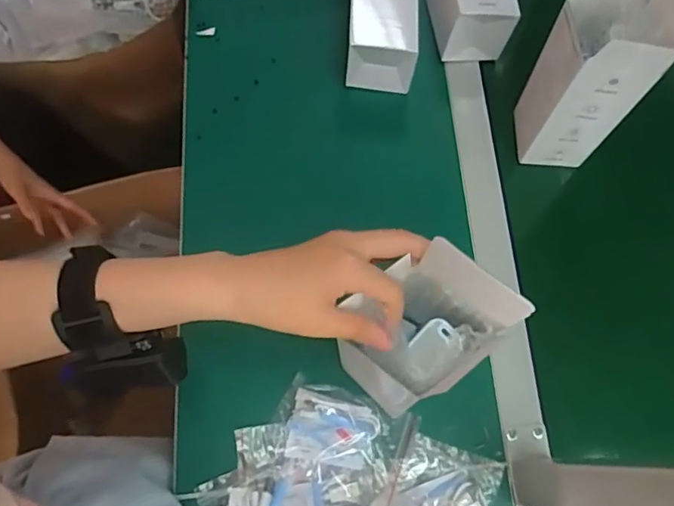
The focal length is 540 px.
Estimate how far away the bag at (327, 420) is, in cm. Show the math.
Edge pixels: (285, 419), (381, 436)
Real span ≈ 8.8 cm
Apparent span = sqrt((381 - 285)^2 + (436 - 419)^2) = 97 px
Distance from the camera = focal length * real span / apparent span = 540 * 8.8 / 97 = 49.0 cm
